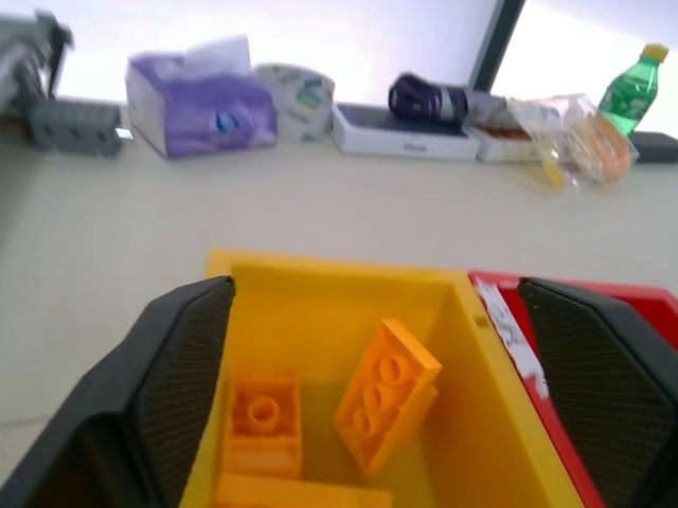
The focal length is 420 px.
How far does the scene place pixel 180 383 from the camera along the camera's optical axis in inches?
2.76

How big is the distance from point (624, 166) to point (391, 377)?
0.525 metres

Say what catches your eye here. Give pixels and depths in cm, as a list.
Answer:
- yellow-orange block [386, 394]: 17.1 cm

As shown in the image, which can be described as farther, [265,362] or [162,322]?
[265,362]

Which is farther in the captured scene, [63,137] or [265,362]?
[63,137]

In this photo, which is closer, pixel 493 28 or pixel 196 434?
pixel 196 434

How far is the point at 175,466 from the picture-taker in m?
0.068

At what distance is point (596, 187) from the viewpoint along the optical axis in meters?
0.531

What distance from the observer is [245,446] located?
16.5cm

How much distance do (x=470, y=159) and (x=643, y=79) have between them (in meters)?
0.274

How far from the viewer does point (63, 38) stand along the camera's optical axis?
1.400 ft

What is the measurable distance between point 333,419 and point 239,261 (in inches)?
3.50

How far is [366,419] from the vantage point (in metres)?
0.181

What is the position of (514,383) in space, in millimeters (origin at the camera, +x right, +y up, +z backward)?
(65, -47, -152)

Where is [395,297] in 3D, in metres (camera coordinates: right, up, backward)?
(0.027, -0.019, -0.194)

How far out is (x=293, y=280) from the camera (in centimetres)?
18.4

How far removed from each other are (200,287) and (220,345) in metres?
0.015

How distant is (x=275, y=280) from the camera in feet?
0.597
